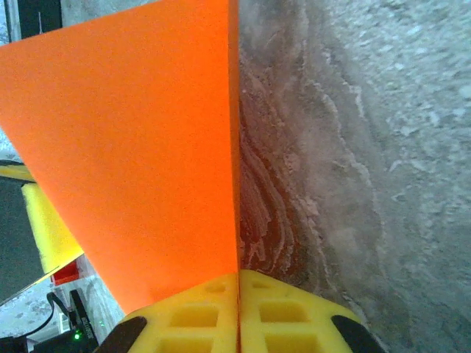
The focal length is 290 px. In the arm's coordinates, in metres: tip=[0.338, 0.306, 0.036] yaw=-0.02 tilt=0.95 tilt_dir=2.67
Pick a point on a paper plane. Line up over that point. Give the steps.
Paper plane: at (148, 147)
Spot straight below the gripper: (277, 271)
Offset right in the image ≈ -0.034 m
Offset up in the image ≈ 0.045 m
Image right, in the arm's axes = (cos(yaw), sin(yaw)) = (cos(-0.02), sin(-0.02)) = (1.000, -0.020)
Image up, in the arm's axes = (-sin(yaw), cos(yaw)) = (0.020, 1.000)
Move = offset right * image right + offset up * image up = -0.034 * (1.000, -0.020) + 0.045 * (0.020, 1.000) = (-0.033, 0.046) m
New position = tip + move = (0.338, 0.306) + (-0.033, 0.046) = (0.305, 0.352) m
Distance to move = sqrt((-0.033)^2 + 0.046^2) = 0.057 m
Lined up before moving (within 0.02 m)? 0.057 >= 0.02, so no
